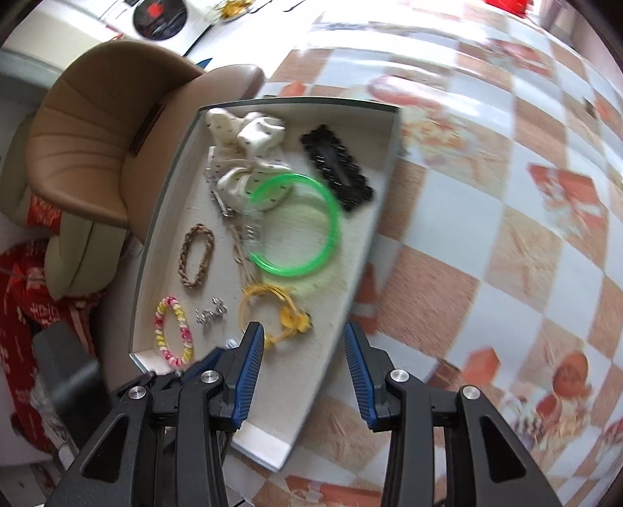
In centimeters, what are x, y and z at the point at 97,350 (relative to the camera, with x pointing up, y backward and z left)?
(-69.2, -123.1, 157.4)

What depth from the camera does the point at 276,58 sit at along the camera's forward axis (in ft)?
3.33

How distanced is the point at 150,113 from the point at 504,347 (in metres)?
0.88

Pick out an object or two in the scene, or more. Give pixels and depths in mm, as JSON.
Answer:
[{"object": "black beaded clip", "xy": [336, 167], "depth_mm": 185}]

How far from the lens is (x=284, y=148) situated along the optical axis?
0.21 metres

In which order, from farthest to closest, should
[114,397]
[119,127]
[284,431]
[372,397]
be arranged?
1. [119,127]
2. [284,431]
3. [114,397]
4. [372,397]

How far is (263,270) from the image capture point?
20.0cm

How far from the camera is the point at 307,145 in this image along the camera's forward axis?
195mm

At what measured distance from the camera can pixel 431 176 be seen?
17.0cm

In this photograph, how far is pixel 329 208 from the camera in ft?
0.57

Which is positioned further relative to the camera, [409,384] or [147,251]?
[147,251]

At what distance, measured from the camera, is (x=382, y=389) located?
0.07m

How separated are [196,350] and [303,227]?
0.16 m

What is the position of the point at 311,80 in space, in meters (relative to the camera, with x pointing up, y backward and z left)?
(0.183, -0.220, -0.001)

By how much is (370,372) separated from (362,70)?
26.0 centimetres

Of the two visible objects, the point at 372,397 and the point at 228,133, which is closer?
the point at 372,397

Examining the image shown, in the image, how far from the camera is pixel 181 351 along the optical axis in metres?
0.22

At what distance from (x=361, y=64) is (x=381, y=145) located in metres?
0.11
